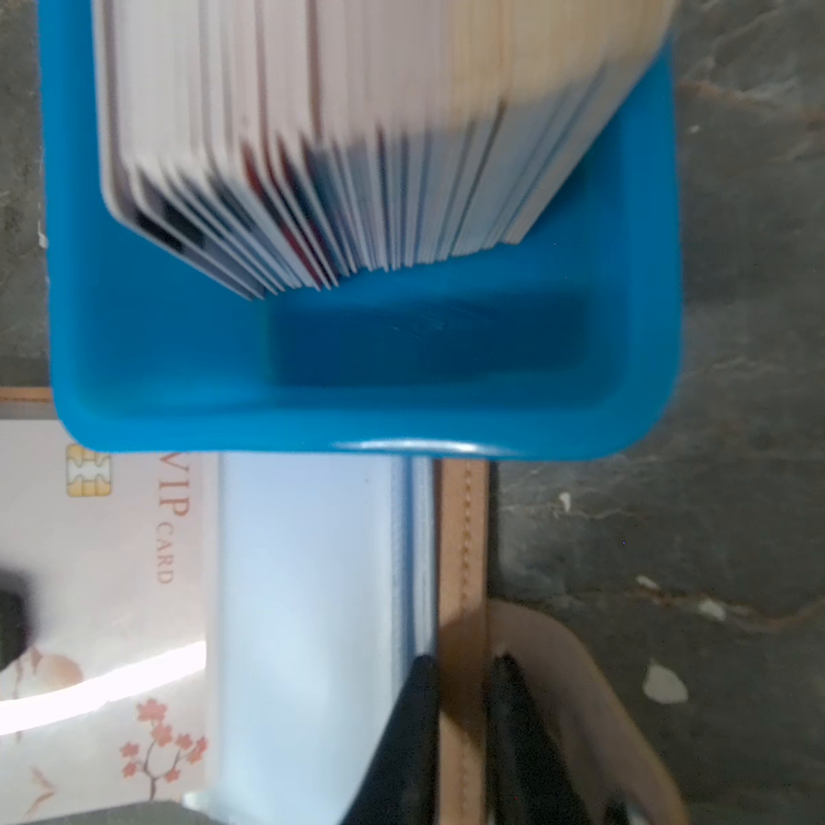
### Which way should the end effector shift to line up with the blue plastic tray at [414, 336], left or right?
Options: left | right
left

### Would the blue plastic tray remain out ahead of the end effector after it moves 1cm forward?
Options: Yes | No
Yes

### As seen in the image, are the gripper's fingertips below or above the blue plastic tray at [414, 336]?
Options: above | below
below

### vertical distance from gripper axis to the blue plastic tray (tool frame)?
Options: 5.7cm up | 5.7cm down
5.7cm up

